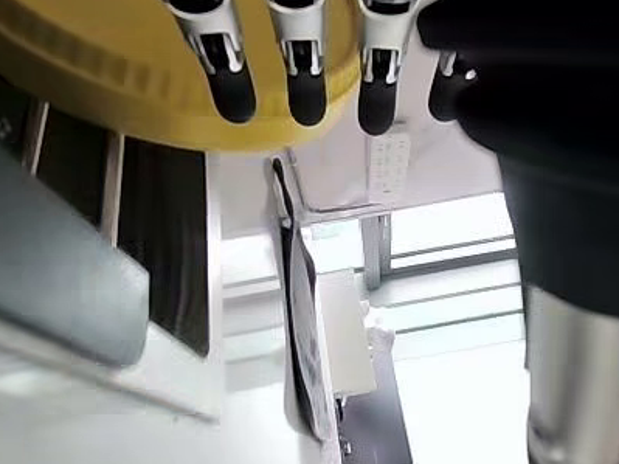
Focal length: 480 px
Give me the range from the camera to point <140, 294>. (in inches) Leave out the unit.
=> 6.2
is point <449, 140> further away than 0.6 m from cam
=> Yes.
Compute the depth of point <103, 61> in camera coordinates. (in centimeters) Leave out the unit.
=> 17.6
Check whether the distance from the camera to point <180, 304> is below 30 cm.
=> Yes.
